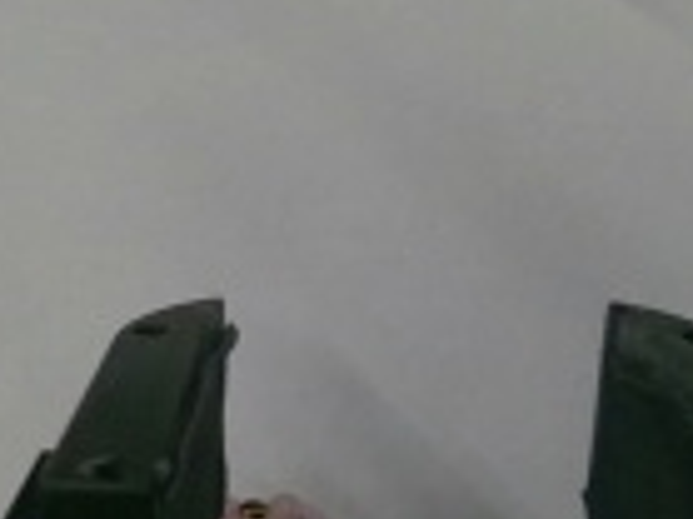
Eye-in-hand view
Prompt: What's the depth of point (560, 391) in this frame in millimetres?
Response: 133

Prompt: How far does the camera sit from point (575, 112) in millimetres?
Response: 155

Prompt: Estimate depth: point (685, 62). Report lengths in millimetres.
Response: 157

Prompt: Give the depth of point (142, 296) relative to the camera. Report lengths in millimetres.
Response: 146

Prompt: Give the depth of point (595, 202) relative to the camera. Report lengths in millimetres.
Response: 147

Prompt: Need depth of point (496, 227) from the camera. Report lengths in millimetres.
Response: 147

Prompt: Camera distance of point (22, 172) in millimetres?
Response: 160

